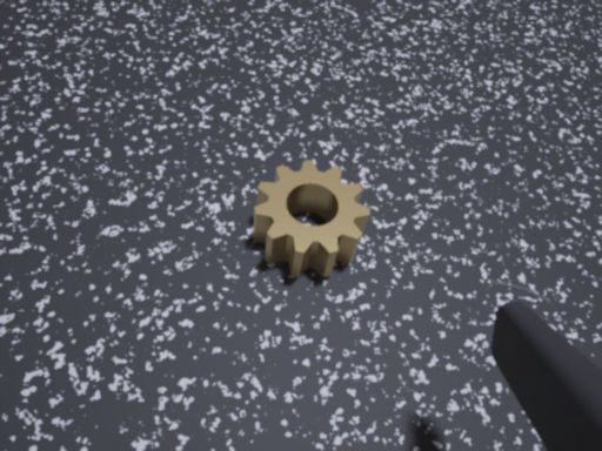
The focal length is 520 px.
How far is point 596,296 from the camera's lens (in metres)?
0.141

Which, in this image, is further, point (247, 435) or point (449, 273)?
point (449, 273)

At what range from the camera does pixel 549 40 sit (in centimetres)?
20.7

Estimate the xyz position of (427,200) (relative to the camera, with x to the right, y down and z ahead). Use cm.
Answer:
(3.7, -0.7, 15.4)

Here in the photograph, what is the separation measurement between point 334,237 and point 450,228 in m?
0.041

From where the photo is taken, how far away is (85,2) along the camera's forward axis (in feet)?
0.620

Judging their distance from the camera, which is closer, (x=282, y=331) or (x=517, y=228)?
(x=282, y=331)

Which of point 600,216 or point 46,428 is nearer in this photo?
point 46,428

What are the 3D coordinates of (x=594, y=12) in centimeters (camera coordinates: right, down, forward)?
(12.5, -9.1, 22.2)

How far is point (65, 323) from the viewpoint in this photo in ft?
0.397

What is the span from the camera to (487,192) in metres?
0.158

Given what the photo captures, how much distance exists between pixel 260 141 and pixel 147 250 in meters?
0.049

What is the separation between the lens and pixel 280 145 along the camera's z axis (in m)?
0.160

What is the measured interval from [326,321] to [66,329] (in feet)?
0.201

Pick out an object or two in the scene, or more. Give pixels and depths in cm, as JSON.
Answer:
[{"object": "gear", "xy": [314, 200], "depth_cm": 14.2}]

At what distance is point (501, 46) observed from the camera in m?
0.201

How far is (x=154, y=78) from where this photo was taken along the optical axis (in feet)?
0.560

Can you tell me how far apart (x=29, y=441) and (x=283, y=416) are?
5.2 centimetres
